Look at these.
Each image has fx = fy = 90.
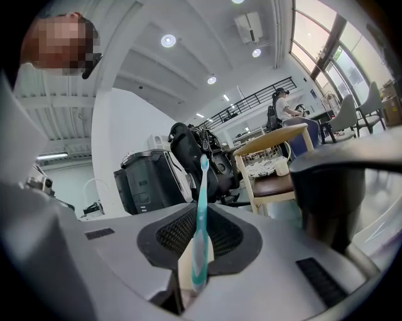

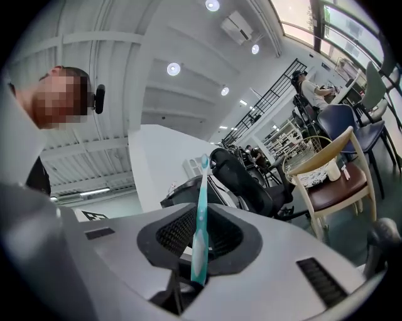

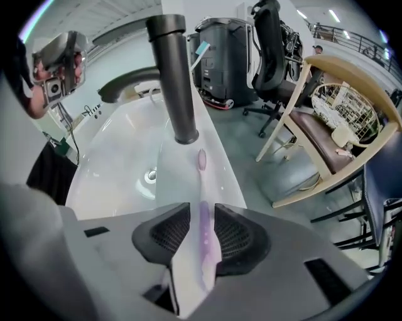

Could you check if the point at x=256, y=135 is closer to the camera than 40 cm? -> no
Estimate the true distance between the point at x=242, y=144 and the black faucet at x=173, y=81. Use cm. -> It's about 79 cm.
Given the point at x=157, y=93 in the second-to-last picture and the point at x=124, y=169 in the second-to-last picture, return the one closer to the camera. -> The point at x=124, y=169 in the second-to-last picture is the nearer one.
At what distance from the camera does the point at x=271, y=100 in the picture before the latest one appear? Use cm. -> 400 cm, roughly.
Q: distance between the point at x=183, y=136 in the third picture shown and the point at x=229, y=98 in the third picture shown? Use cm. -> Around 116 cm.
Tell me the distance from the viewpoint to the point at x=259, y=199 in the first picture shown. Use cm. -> Estimated at 44 cm.
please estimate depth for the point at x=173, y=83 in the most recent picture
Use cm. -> Around 10 cm.
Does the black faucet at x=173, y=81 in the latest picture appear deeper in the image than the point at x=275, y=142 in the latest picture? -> no
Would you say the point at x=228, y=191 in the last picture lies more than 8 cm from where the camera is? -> yes
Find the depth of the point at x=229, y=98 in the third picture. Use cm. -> It's about 103 cm away.
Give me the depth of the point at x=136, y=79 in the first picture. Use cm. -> Depth: 347 cm.
